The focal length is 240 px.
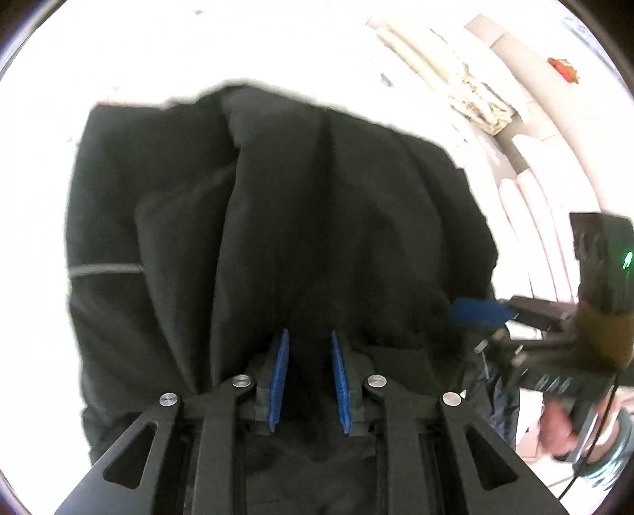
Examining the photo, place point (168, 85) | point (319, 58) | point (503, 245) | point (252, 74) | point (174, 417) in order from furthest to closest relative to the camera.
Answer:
1. point (503, 245)
2. point (319, 58)
3. point (252, 74)
4. point (168, 85)
5. point (174, 417)

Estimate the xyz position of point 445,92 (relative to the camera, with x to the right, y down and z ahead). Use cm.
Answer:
(45.6, -61.2, 59.9)

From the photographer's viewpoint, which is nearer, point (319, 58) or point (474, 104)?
point (319, 58)

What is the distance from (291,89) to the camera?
28.9 centimetres

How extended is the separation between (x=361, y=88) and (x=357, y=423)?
51.2cm

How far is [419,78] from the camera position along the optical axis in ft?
2.105

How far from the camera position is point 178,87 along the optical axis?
21.3 cm

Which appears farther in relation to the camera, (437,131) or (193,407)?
(437,131)

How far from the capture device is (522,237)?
1.659ft

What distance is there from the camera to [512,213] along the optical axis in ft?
1.671

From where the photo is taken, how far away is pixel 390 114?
0.383 m

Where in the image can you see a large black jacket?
(317, 198)

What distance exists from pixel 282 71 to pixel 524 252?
0.734 meters

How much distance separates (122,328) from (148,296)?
2.8 centimetres

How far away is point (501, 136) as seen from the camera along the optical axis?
767mm

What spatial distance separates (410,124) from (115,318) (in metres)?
0.533

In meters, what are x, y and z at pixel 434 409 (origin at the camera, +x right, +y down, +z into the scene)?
(0.038, 0.045, 0.062)

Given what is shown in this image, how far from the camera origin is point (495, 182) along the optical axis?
0.566 metres

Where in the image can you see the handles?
[581, 422]
